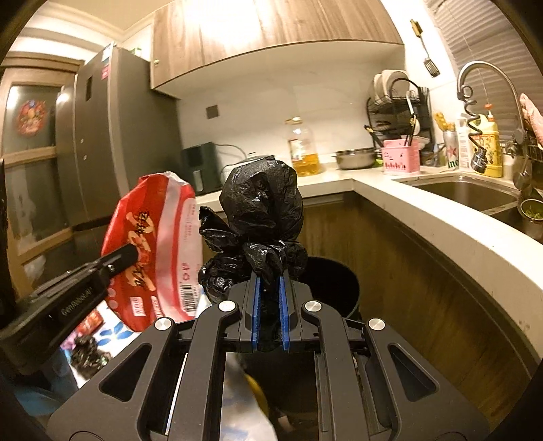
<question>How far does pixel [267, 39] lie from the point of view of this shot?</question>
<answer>0.793 m.</answer>
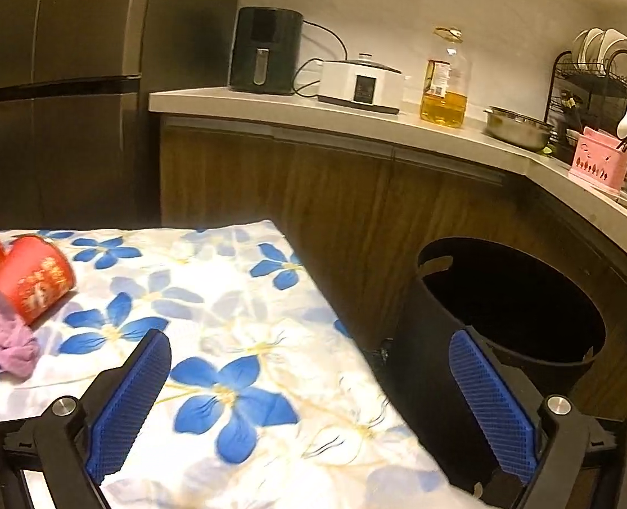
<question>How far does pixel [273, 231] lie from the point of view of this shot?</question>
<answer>0.523 m.</answer>
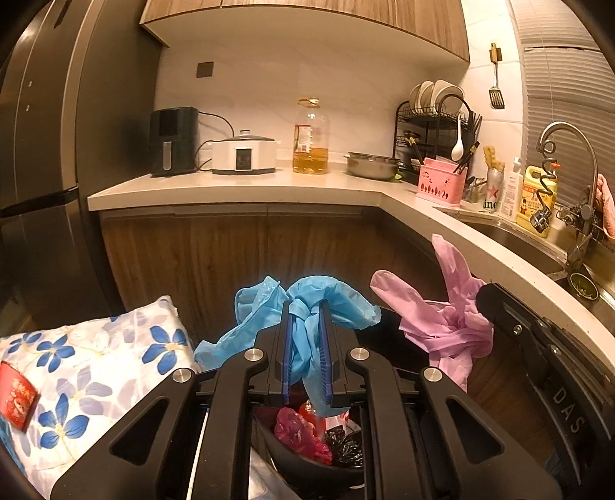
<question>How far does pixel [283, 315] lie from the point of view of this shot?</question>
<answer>0.106 m.</answer>
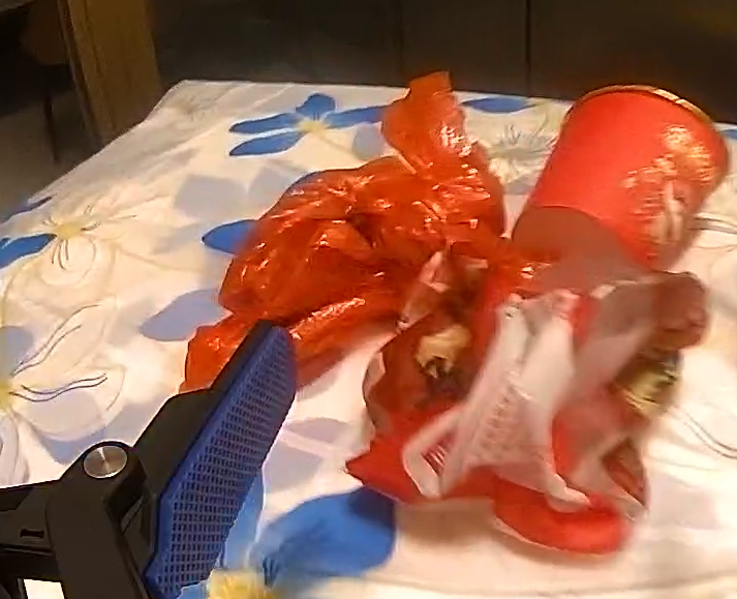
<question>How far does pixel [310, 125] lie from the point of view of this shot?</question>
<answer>0.392 m.</answer>
